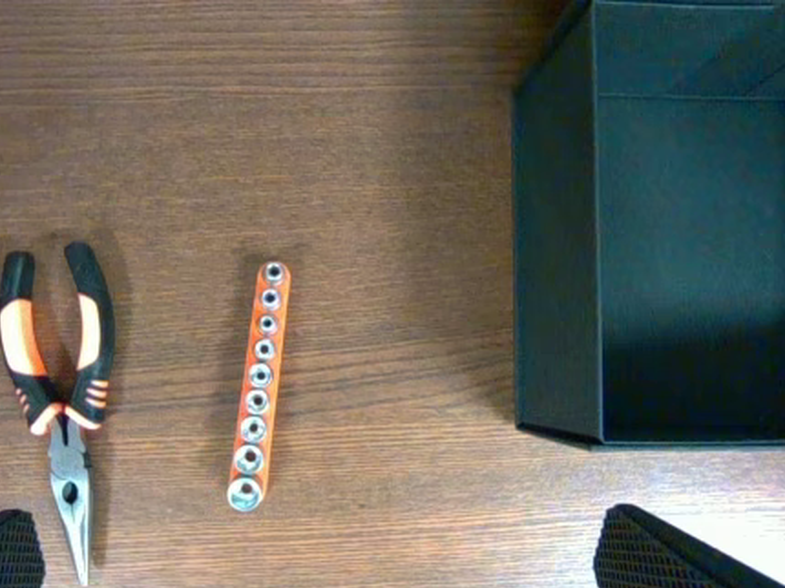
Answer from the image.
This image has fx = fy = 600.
how far is the orange socket rail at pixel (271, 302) off the gripper centerline, left or right? Answer in millimeters. Positive means right.
Answer: -25
How far left or right should I steer the arm to line up with the pliers? Answer in millimeters. Positive means right.
Answer: -128
how far ahead of the gripper tips is the pliers along its axis
Answer in millimeters.
Answer: 166
What's the remaining forward stroke to the orange socket rail? Answer in millimeters.
Answer: 199
